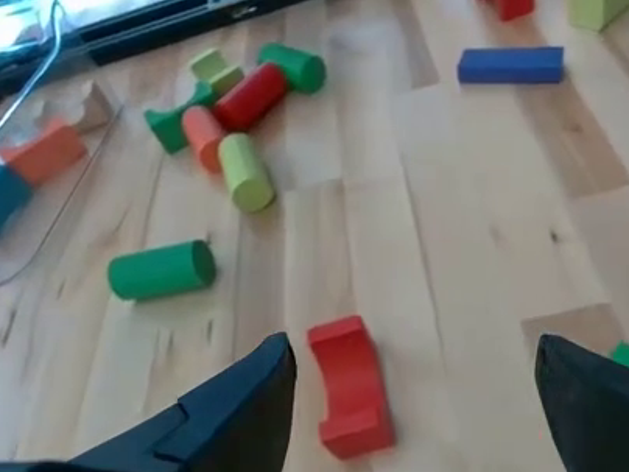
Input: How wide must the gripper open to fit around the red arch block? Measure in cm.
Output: 3.1
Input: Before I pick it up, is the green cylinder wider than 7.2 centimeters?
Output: No
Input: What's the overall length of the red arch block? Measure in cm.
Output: 6.7
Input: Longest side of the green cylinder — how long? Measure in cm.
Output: 6.8
